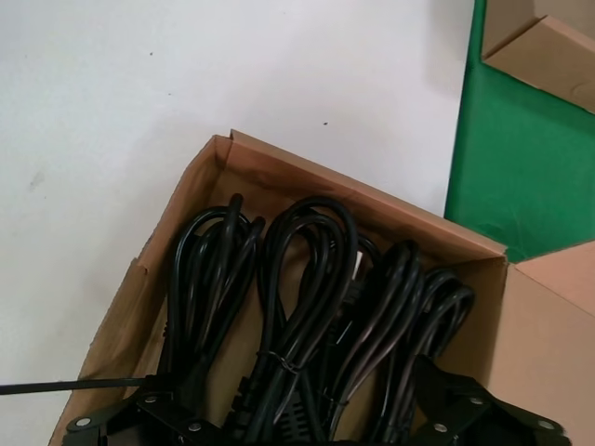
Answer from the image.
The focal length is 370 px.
(1) If you stretched a string from the point at [504, 188] straight to the point at [262, 24], how long would it be?
Options: 11.3 centimetres | 22.8 centimetres
Solution: 22.8 centimetres
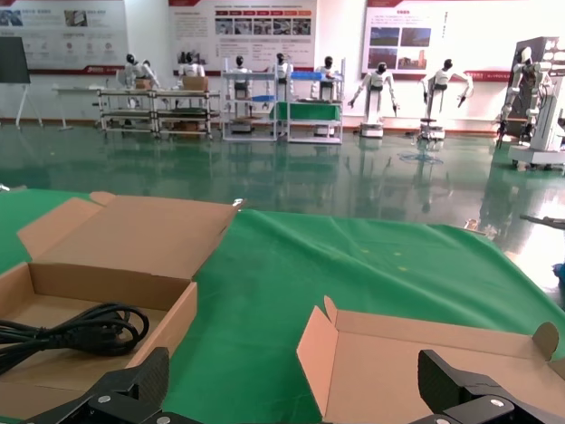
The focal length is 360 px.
(2) If you stretched a string from the point at [348, 29] straight to the point at [287, 103], how long would it be?
Options: 281.6 centimetres | 136.5 centimetres | 66.2 centimetres | 580.9 centimetres
Solution: 136.5 centimetres
